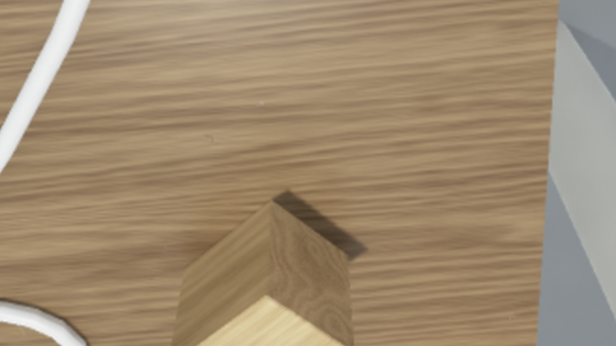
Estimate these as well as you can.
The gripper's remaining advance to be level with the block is 0.058 m.
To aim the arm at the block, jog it 0.014 m to the left and 0.099 m down.
